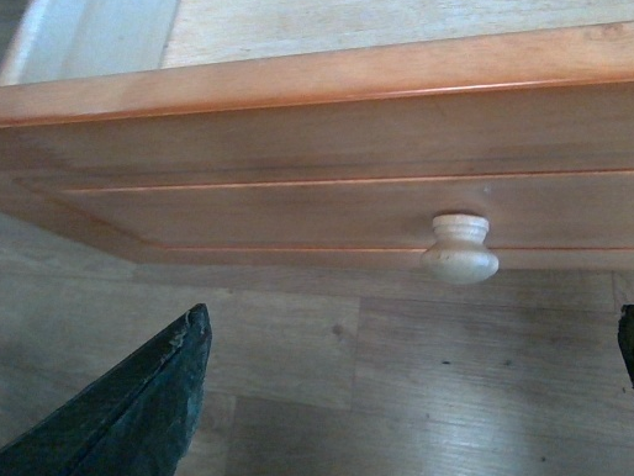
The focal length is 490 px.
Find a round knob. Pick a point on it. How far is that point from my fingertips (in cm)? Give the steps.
Where the fingertips would meet: at (404, 317), depth ≈ 10.0 cm
Round knob: at (459, 259), depth ≈ 14.6 cm
Forward = object depth − fingertip depth = 14.6 − 10.0 = 4.6 cm
Right of the fingertips ≈ 2.0 cm
Down from the fingertips ≈ -0.7 cm
Straight-line distance = √(forward² + right² + down²) = √(4.6² + 2.0² + (-0.7)²) = 5.1 cm
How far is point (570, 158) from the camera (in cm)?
11.7
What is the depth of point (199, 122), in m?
0.116
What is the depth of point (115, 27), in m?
0.237
